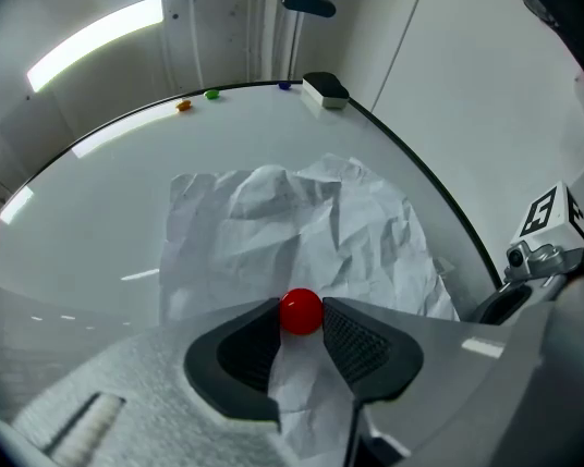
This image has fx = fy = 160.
(1) Estimate depth: the eraser at <325, 90>. Report lengths in centimetres. Number only.
Solution: 23.0
(2) Is it pixel <359, 319> or the ball magnet at <302, 312> that's closer to the camera?
Solution: pixel <359, 319>
(3) Is pixel <255, 230> more in the foreground than pixel <278, 152>? Write 1 for yes and 0 for no.
Solution: 1
(4) Estimate the camera's range to pixel <319, 219>. Report lengths in centimetres. Number only.
Solution: 13.9
